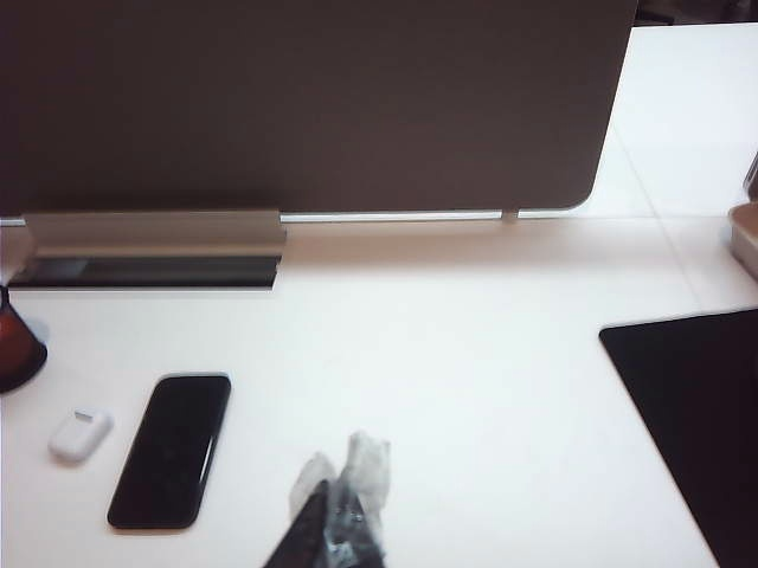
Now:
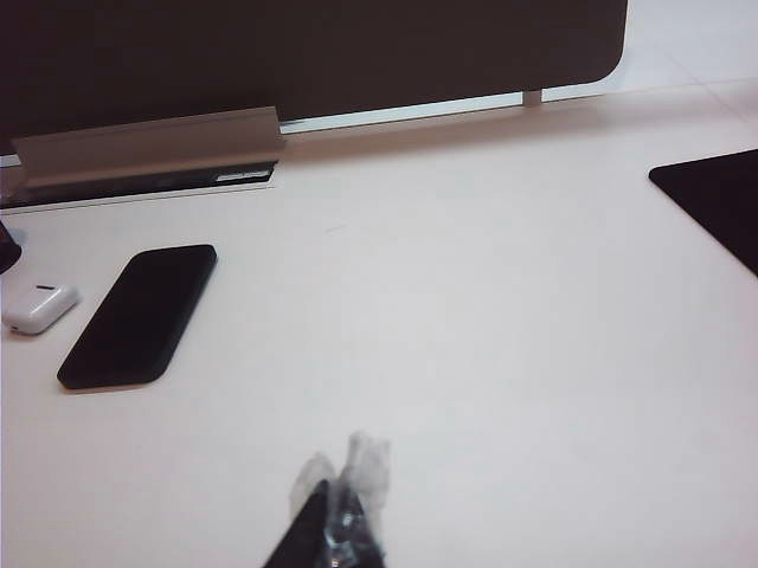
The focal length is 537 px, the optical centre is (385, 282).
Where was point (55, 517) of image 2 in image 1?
out of view
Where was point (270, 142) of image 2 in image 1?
[273, 237]
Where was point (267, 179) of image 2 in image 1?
[271, 281]
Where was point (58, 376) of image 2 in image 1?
[108, 519]
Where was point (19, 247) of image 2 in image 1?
[44, 347]
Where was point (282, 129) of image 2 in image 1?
[282, 220]
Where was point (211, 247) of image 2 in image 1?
[226, 378]
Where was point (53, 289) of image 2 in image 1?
[91, 419]
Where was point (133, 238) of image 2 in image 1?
[151, 347]
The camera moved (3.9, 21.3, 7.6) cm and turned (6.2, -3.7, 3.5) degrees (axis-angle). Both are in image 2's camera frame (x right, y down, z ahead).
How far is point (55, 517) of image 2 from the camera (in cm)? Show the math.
Same point in image 1: out of view, so can't triangulate
Estimated depth ≈ 31.4 cm
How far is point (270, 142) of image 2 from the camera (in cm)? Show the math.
Same point in image 1: (273, 237)
Lens distortion: small
With the camera's turn undone = (273, 237) rotated by (-6.2, 3.7, -3.5) degrees = (308, 301)
Shift in y = 301 − 142 = 159 px
Pixels from centre = 301 − 282 = 19 px
Depth = (focal length × move down − pixels from centre × move ahead) ÷ shift = (537 × 21.3 − 19 × 7.6) ÷ 159 = (11438.1 − 144.4) ÷ 159 = 11293.7 ÷ 159 = 71.0 cm
